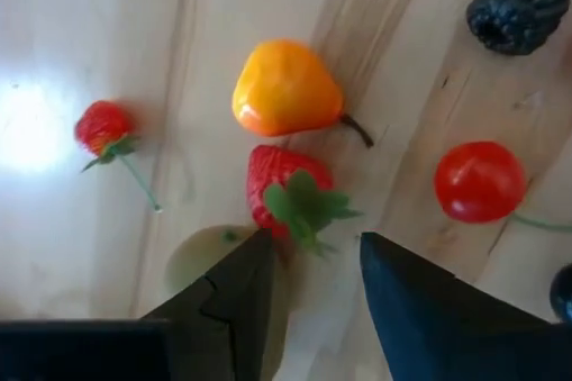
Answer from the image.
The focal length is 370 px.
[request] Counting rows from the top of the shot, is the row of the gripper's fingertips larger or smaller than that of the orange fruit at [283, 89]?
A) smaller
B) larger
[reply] B) larger
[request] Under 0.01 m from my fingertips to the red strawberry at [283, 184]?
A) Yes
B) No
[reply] B) No
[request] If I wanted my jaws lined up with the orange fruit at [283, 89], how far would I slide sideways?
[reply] 0.4 in to the left
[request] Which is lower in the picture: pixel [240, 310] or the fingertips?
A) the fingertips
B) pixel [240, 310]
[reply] B) pixel [240, 310]
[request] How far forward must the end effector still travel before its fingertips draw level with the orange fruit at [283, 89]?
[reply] 0.8 in
